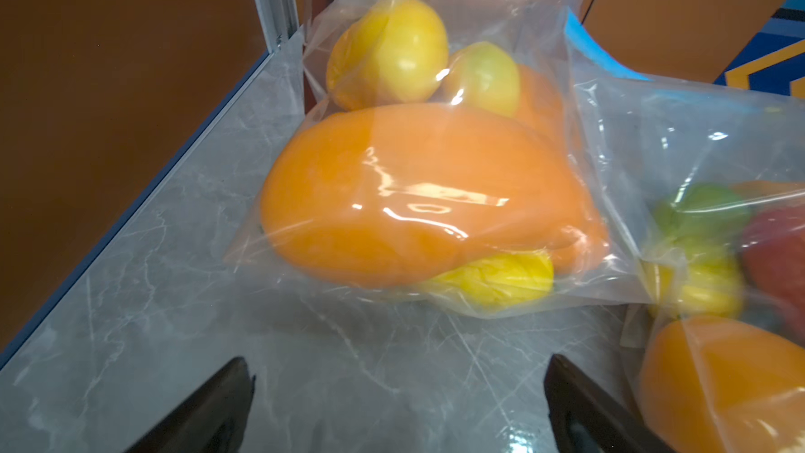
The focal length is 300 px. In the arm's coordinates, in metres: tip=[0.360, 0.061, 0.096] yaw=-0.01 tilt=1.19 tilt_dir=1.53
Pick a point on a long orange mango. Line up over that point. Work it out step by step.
Long orange mango: at (401, 190)
Where the gripper would land: (387, 416)
Error right in the picture ≈ -0.002 m
Error up in the picture ≈ 0.052 m
Picture right, in the arm's axes = (cos(yaw), sin(yaw)) = (cos(-0.01), sin(-0.01)) = (1.000, -0.010)
Picture up, in the arm's axes = (-sin(yaw), cos(yaw)) = (0.010, 1.000)
Move = error right · picture right + error up · picture up = -0.002 · (1.000, -0.010) + 0.052 · (0.010, 1.000) = (-0.001, 0.052) m
New position = tip + move = (0.360, 0.061) + (-0.001, 0.052) = (0.359, 0.113) m
Distance to move = √((-0.001)² + 0.052²) = 0.052 m
Lined up before moving (within 0.02 m)? 0.052 ≥ 0.02, so no
